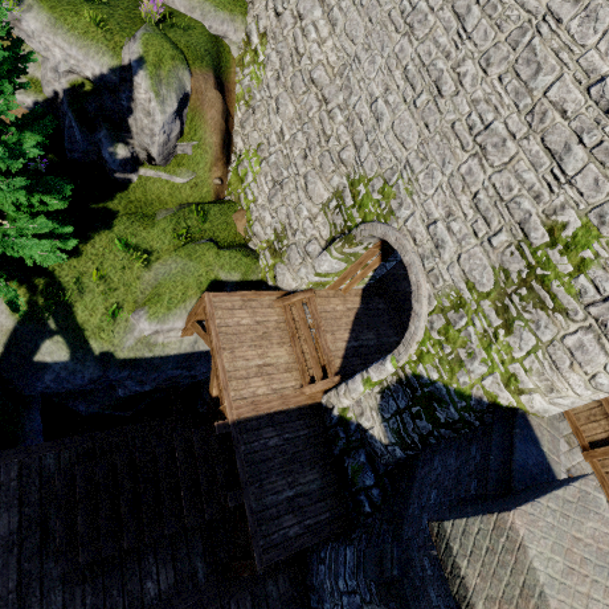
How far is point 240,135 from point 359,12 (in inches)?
203

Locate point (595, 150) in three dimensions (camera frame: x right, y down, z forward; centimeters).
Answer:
(422, -224, 557)

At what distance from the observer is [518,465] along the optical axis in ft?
20.6

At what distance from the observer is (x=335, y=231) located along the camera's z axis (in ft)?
35.6

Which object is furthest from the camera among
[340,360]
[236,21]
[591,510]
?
[236,21]

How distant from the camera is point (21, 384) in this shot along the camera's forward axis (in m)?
11.7

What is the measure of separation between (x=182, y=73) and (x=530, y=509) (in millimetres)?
12210

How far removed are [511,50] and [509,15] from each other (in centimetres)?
64

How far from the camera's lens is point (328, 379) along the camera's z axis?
35.6 ft

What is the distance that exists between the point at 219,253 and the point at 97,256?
3.05 meters

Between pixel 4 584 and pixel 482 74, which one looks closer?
pixel 482 74

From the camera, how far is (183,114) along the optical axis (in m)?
11.8

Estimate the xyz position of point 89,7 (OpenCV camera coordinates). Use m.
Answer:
(-5.40, -7.57, 10.73)

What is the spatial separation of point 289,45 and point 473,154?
279 inches

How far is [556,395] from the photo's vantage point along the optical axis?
6418 mm

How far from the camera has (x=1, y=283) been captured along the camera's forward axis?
9524 millimetres

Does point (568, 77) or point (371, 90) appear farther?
point (371, 90)

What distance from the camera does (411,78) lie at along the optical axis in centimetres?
844

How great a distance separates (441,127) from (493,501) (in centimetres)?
652

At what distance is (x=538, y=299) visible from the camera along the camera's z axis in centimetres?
643

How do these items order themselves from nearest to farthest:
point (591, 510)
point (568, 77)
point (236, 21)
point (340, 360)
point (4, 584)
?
point (591, 510), point (568, 77), point (4, 584), point (340, 360), point (236, 21)

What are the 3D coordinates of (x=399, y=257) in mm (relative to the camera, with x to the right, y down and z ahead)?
(2693, -1359, 11611)
